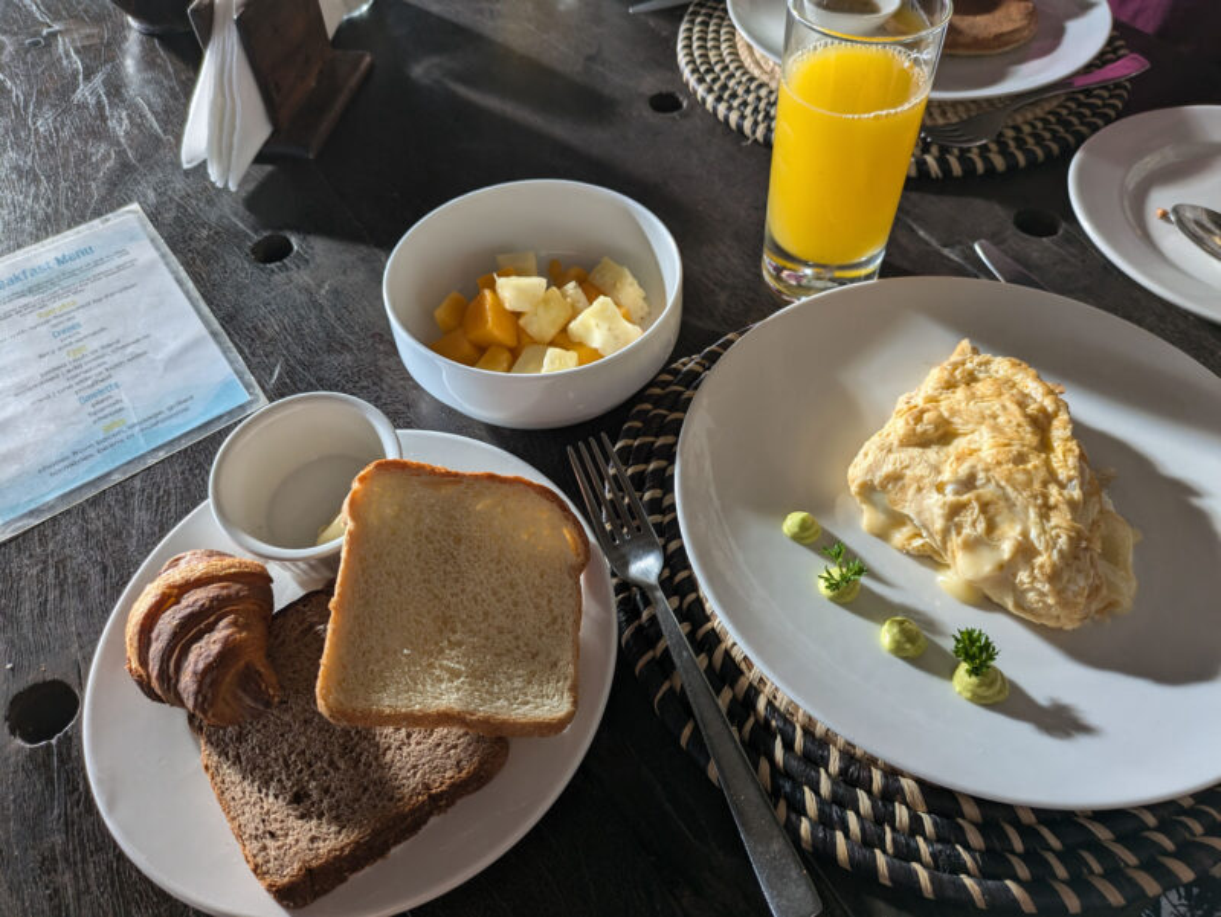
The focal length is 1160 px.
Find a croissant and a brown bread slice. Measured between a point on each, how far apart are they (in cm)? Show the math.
Croissant: at (205, 637), depth ≈ 43.3 cm
Brown bread slice: at (331, 775), depth ≈ 42.9 cm
Gap in the image plane ≈ 7.0 cm
Depth gap = 43.3 − 42.9 = 0.4 cm
Straight-line distance = √(gap in the image plane² + depth gap²) = √(7.0² + 0.4²) = 7.0 cm
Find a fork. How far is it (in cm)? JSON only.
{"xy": [997, 118], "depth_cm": 66.3}
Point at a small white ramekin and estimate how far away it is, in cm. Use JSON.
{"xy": [295, 475], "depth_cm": 50.2}
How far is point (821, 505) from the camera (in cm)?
49.3
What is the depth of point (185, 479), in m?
0.542
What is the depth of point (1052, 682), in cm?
43.5
